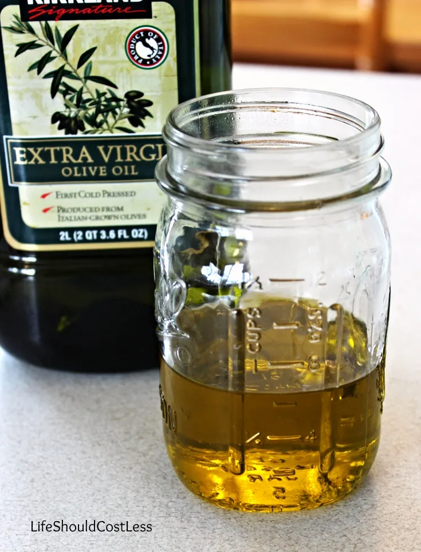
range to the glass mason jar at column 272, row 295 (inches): 16
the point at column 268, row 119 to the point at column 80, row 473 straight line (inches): 5
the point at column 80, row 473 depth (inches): 17
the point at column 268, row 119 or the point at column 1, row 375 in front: point at column 268, row 119
